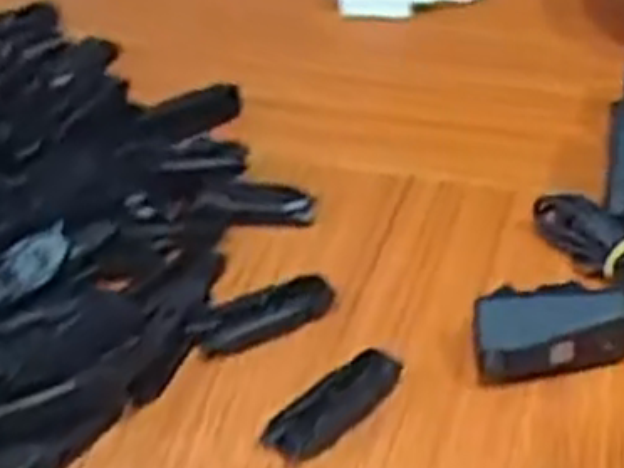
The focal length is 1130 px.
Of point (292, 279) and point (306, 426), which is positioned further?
point (292, 279)

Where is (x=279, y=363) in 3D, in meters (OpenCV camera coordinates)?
(-0.014, 0.057, 0.507)

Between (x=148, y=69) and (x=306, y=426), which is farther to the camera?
(x=148, y=69)

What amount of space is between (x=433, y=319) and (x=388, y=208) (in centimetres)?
8.9

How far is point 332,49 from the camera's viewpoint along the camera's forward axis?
0.75 meters

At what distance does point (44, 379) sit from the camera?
468 mm

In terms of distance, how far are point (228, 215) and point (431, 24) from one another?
0.26m

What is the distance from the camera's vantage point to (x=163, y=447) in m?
0.48

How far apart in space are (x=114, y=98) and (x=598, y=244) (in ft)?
0.92

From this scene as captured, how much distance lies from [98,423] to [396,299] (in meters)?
0.15

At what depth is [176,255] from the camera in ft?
1.88

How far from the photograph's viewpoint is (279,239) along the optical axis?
1.880 feet

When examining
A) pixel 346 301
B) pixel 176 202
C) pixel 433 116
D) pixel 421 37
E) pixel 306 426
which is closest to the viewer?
pixel 306 426

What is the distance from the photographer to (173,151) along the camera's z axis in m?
0.61

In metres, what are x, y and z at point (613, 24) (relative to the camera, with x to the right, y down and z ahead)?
(0.205, -0.144, 0.752)

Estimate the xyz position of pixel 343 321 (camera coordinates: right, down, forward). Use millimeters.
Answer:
(15, 40, 525)

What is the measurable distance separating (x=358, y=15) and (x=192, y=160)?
0.729ft

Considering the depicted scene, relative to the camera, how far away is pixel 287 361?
508 mm

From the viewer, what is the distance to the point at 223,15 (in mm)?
771

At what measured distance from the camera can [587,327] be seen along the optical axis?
473mm

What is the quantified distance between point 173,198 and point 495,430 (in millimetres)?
210

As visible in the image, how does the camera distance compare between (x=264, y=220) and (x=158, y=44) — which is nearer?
(x=264, y=220)

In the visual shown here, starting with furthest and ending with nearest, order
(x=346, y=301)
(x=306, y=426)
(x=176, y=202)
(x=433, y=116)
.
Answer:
(x=433, y=116), (x=176, y=202), (x=346, y=301), (x=306, y=426)
